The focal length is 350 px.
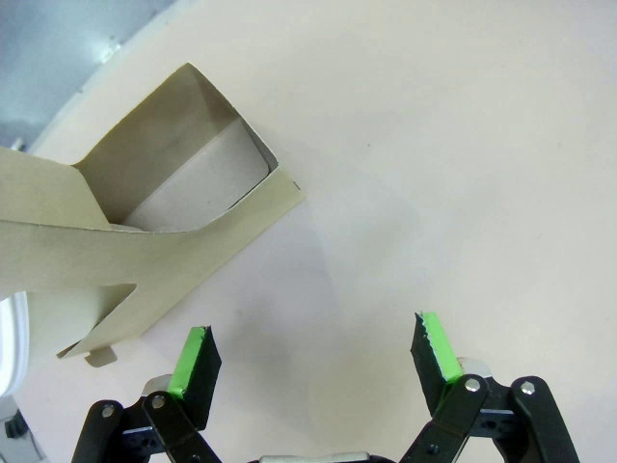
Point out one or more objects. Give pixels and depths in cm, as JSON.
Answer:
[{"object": "carrier", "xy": [159, 198], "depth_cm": 25.9}]

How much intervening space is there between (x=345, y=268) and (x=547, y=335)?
0.16 metres

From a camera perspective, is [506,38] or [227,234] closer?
[227,234]

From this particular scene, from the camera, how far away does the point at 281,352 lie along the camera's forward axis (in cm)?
23.7

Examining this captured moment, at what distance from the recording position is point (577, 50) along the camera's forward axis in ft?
0.72

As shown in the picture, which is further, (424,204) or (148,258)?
(424,204)

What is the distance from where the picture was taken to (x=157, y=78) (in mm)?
270

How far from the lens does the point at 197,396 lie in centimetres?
10.4

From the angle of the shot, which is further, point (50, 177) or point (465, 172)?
point (465, 172)

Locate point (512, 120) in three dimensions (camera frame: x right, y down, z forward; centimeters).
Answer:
(15.6, -8.9, 22.5)

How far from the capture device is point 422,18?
0.790 ft

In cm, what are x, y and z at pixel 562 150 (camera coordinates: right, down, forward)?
(20.0, -6.7, 21.8)

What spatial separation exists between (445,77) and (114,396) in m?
0.38

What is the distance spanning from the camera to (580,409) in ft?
0.65

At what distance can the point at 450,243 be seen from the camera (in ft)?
0.74

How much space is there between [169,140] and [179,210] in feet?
0.20

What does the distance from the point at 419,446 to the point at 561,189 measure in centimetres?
23.7

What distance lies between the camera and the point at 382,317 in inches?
9.02
